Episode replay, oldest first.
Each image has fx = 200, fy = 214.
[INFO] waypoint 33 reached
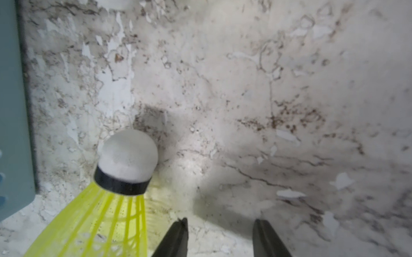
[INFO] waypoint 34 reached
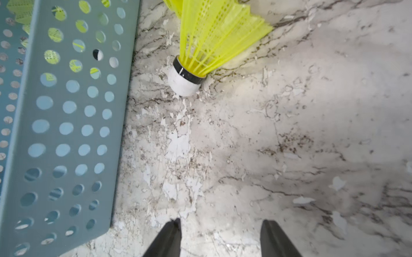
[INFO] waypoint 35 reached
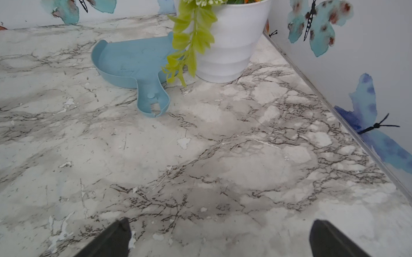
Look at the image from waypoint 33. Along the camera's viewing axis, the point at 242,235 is 10.3 cm out.
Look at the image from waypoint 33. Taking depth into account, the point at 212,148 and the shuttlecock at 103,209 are 5.4 cm apart.
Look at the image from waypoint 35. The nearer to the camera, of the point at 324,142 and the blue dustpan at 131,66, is the point at 324,142.
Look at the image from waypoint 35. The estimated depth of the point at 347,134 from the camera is 25.1 cm.
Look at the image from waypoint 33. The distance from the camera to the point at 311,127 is 7.9 cm.
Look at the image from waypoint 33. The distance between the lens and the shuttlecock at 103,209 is 8.9 cm.
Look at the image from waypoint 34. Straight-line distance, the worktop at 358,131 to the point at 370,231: 5.1 cm.
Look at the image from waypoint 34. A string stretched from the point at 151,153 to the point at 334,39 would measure 16.2 cm.
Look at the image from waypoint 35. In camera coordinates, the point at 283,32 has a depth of 42.6 cm.
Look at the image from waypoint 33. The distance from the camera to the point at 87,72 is 11.0 cm.
